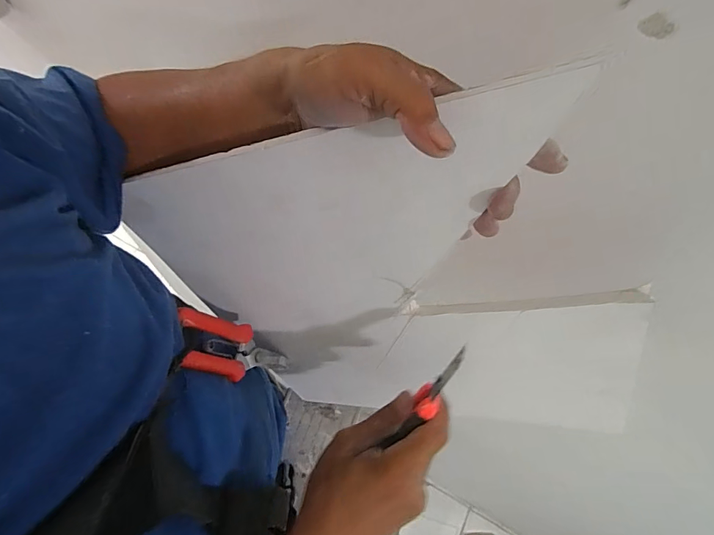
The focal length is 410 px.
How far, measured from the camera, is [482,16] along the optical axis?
269mm

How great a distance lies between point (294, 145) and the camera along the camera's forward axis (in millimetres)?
255

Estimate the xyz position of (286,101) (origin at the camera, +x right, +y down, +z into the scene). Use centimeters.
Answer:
(-4.4, -10.5, 25.6)

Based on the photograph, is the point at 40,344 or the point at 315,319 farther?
the point at 315,319

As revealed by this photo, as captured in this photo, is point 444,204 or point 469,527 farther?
point 469,527

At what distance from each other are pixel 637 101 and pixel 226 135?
28.5 centimetres

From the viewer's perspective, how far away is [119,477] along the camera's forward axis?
0.233 meters

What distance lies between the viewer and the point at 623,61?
24.9cm

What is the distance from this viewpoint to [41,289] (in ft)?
0.685

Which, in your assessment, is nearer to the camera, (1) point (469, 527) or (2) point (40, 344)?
(2) point (40, 344)

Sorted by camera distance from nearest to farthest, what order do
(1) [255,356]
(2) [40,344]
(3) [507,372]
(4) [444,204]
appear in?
(2) [40,344] → (4) [444,204] → (3) [507,372] → (1) [255,356]

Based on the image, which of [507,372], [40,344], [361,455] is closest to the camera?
[40,344]

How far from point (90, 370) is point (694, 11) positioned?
15.14 inches

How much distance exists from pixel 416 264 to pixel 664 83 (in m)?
0.198

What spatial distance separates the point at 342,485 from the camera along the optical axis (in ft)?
1.013

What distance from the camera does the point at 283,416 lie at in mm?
546

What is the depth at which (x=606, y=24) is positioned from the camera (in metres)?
0.241

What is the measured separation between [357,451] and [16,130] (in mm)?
296

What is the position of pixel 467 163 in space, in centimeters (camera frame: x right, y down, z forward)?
(6.4, -6.0, 23.1)

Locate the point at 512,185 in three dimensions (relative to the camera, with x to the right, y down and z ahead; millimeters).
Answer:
(91, -48, 233)

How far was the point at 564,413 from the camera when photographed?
1.323 feet

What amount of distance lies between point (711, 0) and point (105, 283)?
0.378m

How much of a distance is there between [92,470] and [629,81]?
0.389m
